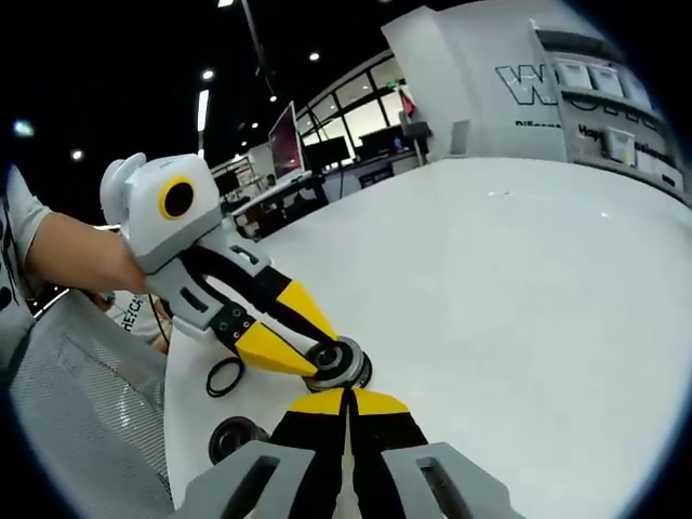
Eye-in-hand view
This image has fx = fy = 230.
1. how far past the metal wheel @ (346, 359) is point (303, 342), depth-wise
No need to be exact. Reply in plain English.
It's 5 centimetres farther away.
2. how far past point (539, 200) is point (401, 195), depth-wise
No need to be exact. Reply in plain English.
It's 24 centimetres farther away.
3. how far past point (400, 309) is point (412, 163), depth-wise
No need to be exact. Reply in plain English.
It's 205 centimetres farther away.
